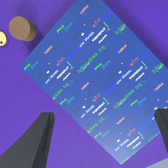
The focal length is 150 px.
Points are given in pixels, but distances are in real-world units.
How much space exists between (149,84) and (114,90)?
45 millimetres

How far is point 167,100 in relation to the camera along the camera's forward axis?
0.19 metres

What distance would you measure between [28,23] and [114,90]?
143mm

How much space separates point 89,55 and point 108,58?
2.5 centimetres

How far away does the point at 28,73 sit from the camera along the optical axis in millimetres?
211

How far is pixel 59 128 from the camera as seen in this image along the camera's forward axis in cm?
24.2

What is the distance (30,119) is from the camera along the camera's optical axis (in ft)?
0.81

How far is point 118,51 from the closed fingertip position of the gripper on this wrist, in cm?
10.1

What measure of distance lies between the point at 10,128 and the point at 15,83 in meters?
0.08

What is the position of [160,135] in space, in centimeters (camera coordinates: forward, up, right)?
(22.1, -7.7, 11.6)

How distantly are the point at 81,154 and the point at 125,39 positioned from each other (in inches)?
7.42

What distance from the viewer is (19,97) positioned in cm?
24.3

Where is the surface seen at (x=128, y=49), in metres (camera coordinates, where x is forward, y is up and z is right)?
(0.188, 0.043, 0.057)

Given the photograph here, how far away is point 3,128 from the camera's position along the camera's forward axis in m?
0.26

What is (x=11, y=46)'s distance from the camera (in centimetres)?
23.1

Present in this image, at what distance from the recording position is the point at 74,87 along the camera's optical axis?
0.20m

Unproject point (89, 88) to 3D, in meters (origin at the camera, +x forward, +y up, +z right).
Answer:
(0.203, -0.007, 0.008)

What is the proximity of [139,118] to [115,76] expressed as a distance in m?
0.07

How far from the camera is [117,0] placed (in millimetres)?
200
